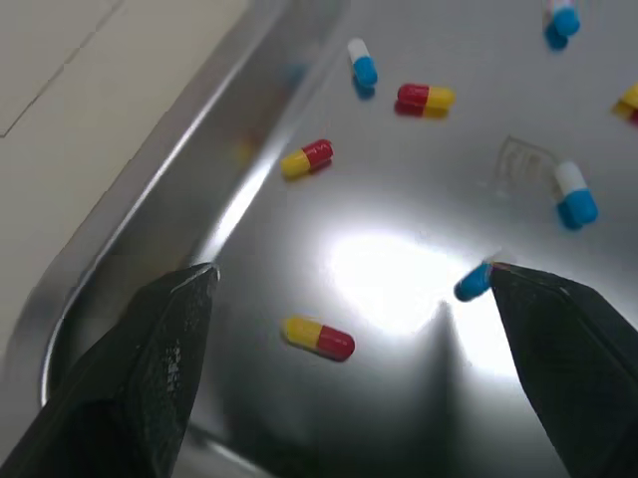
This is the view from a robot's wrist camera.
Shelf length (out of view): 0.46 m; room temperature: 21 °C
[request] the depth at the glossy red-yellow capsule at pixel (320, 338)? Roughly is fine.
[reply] 0.11 m
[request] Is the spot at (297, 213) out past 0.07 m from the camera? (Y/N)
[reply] Y
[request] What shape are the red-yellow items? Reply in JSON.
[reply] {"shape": "cylinder with rounded ends"}
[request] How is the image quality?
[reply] Slightly blurry, with bright glare
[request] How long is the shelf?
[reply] The shelf is 0.46 m long.
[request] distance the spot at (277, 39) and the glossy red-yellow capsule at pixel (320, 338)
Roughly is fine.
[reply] 0.10 m
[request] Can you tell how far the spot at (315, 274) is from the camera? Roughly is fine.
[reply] 0.12 m
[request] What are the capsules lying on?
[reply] They are lying on a shiny, grey metal surface with a raised edge.
